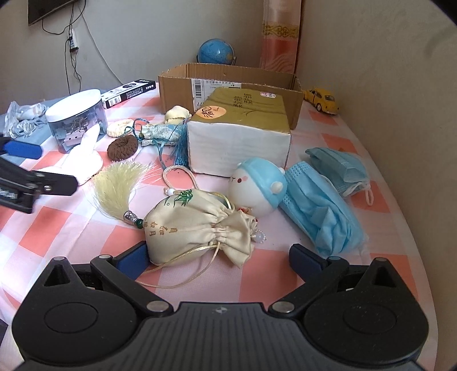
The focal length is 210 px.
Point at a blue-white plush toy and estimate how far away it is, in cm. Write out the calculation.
Position in the image: (257, 184)
Endpoints: (233, 173), (281, 201)
Apparent size = √((281 − 233)² + (201 − 173)²) = 56 px
Physical size ≈ 4.3 cm
Distance from the camera = focal length × physical size / apparent size = 210 × 4.3 / 56 = 16.1 cm
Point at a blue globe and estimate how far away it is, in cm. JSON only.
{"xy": [214, 50], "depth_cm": 92.6}
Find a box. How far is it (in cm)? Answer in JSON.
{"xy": [238, 125], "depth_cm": 17.9}
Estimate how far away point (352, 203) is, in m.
0.195
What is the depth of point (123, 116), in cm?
34.8
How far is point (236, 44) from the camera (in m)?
1.042
